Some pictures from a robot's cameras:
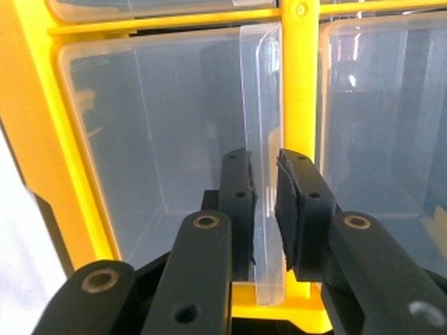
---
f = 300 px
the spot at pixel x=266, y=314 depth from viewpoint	12.8 centimeters.
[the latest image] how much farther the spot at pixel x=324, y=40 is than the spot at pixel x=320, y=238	2.5 centimeters.
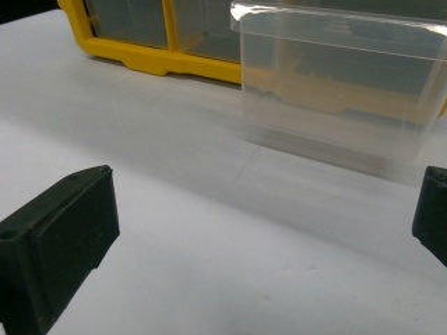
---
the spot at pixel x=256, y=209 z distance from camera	18.6 centimeters.
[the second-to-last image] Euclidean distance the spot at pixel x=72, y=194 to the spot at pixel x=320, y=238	10.2 centimeters.
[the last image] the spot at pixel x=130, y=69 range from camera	35.7 centimeters.
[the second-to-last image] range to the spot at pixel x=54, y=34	11.2 centimeters.
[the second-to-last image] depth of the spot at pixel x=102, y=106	12.5 centimeters.
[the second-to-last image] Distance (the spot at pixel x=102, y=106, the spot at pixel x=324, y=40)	8.8 centimeters.
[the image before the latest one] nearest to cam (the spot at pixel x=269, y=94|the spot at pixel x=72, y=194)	The spot at pixel x=269, y=94.
